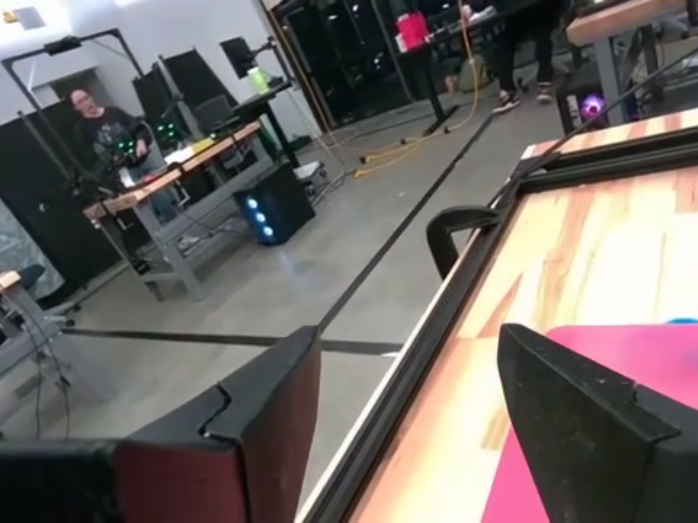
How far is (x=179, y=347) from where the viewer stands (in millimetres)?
2951

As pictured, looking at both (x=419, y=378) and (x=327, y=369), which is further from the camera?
(x=327, y=369)

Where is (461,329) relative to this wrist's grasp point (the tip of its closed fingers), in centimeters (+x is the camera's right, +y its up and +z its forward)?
(9.6, -4.7, 35.1)

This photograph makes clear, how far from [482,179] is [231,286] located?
1.895m

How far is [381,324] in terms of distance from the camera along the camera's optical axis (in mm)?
2151

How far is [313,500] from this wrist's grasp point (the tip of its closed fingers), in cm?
28.0

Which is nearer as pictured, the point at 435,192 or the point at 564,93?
the point at 564,93

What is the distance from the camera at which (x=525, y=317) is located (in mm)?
431

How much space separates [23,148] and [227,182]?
2.248 m

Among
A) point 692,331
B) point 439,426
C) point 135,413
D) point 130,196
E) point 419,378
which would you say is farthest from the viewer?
point 130,196

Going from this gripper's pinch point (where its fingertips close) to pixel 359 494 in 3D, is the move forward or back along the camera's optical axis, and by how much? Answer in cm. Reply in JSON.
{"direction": "forward", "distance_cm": 23.5}

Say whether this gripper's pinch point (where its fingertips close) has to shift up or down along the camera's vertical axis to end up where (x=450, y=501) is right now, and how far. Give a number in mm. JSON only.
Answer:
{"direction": "down", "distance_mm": 140}

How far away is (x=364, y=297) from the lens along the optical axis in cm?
244.0

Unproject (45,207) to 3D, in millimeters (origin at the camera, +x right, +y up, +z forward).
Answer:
(-2889, 520, 4622)

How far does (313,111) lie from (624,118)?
4539mm

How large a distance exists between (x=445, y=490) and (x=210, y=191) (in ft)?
12.274

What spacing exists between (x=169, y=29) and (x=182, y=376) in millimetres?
3891

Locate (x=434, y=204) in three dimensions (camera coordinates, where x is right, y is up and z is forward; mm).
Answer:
(555, 372, 3041)

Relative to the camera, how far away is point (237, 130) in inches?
142.57

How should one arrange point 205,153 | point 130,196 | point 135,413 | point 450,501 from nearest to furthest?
1. point 450,501
2. point 135,413
3. point 130,196
4. point 205,153

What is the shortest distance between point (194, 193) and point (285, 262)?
971 mm

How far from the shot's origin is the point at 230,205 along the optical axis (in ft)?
13.477

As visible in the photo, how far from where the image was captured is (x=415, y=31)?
3.852m

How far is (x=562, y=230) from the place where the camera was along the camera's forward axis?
532mm

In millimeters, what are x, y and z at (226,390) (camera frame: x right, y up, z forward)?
(-19, -20, 73)

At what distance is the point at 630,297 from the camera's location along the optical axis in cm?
39.3

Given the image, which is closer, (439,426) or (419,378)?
(439,426)
